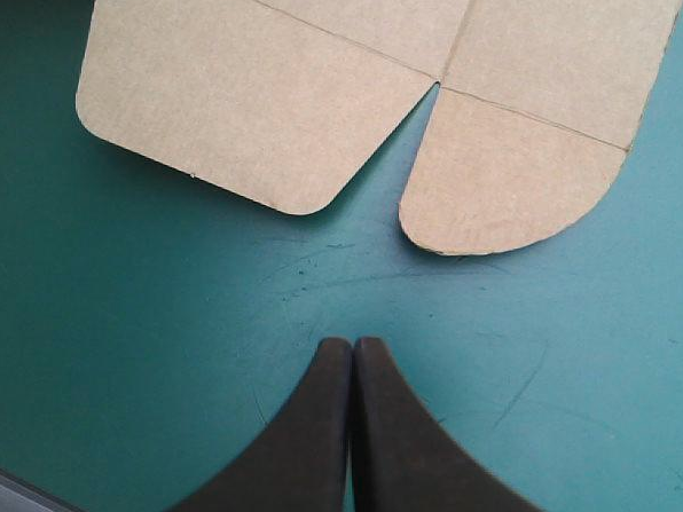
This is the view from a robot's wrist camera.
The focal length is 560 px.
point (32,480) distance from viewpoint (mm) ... 274
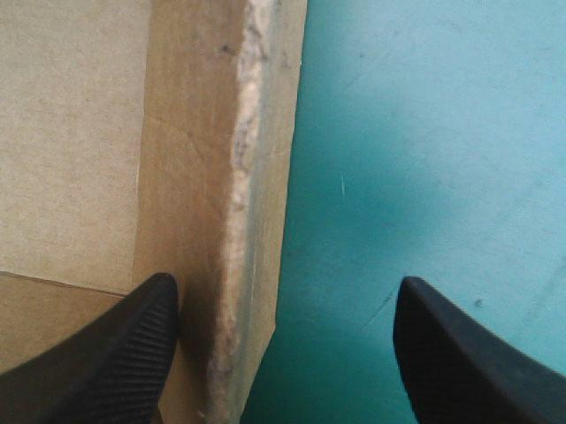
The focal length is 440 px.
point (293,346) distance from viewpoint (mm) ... 207
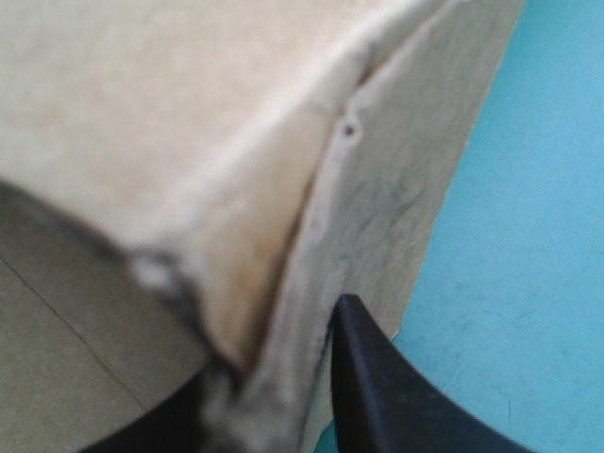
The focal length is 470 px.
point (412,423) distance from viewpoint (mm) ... 67
